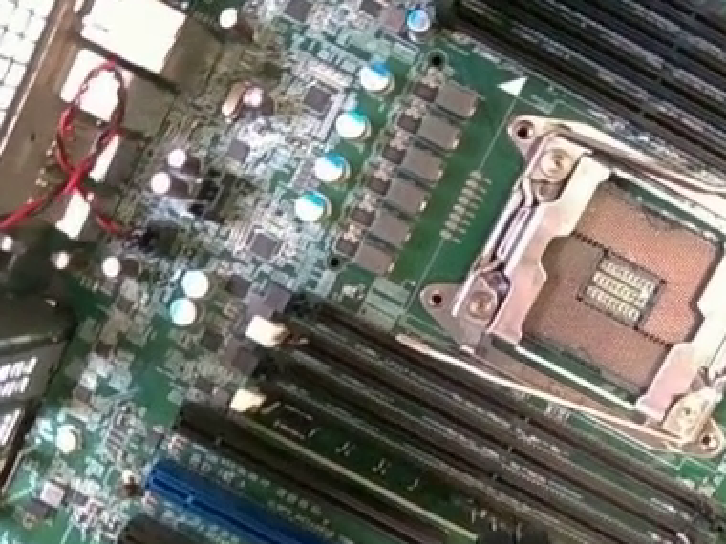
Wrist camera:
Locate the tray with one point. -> This photo doesn't show any tray.
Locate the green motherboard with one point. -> [346, 161]
